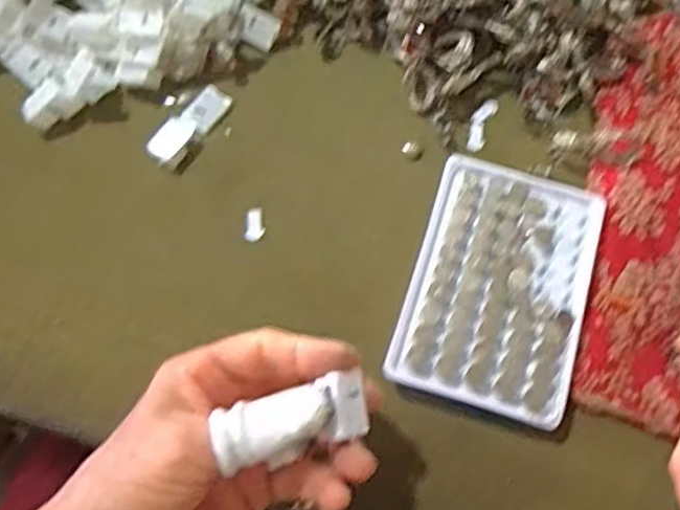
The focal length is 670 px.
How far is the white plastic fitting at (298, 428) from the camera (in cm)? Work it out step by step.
Edges: (211, 451), (366, 401)
Physical size ≈ 6.9 cm
Size in the image = sqrt((366 - 211)^2 + (451 - 401)^2) = 163 px
Depth = focal length * physical size / size in the image = 670 * 6.9 / 163 = 28.4 cm
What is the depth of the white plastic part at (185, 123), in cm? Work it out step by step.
Edges: (221, 91), (154, 160)
Physical size ≈ 5.9 cm
Size in the image = sqrt((221 - 154)^2 + (160 - 91)^2) = 96 px
Depth = focal length * physical size / size in the image = 670 * 5.9 / 96 = 41.2 cm
